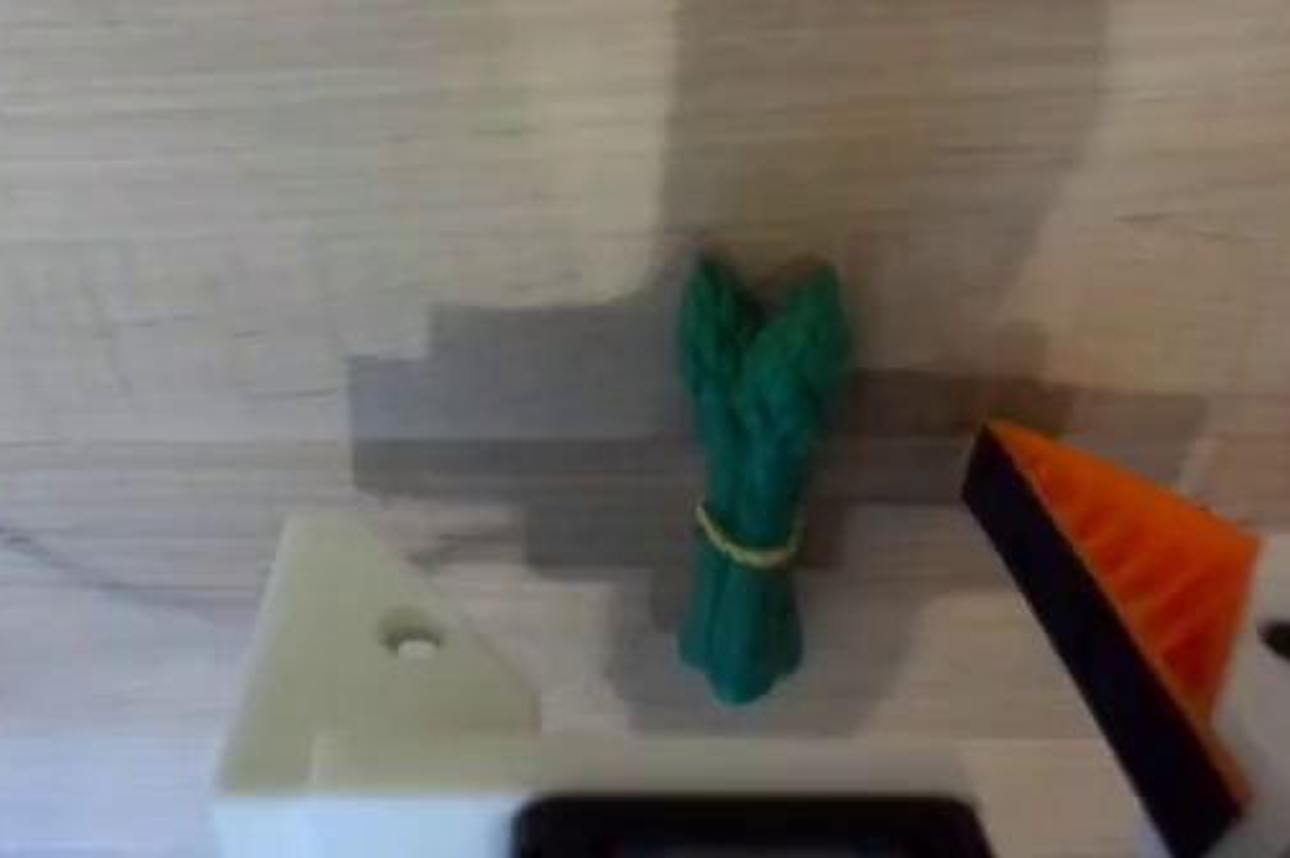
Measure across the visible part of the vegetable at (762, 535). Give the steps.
True size ≈ 8.8 cm
Opposite edges: (762, 294), (762, 695)
Size in the image = 695 − 294 = 401 px
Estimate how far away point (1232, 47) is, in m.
0.162
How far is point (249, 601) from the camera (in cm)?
22.6
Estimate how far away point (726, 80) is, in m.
0.166
